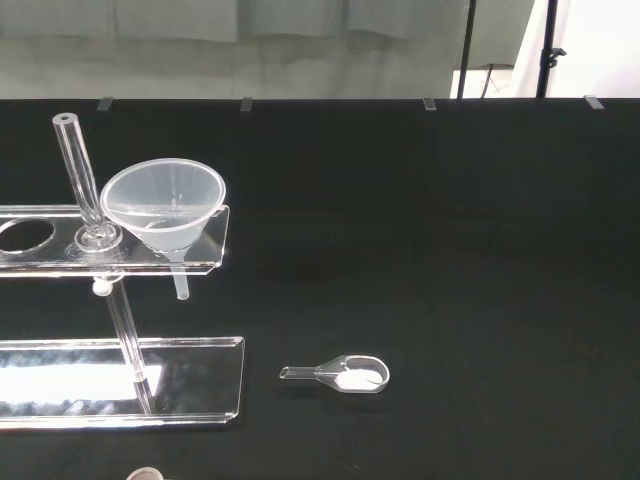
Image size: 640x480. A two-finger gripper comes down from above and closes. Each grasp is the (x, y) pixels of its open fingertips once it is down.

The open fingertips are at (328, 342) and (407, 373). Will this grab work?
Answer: No

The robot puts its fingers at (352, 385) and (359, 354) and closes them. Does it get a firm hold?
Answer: Yes

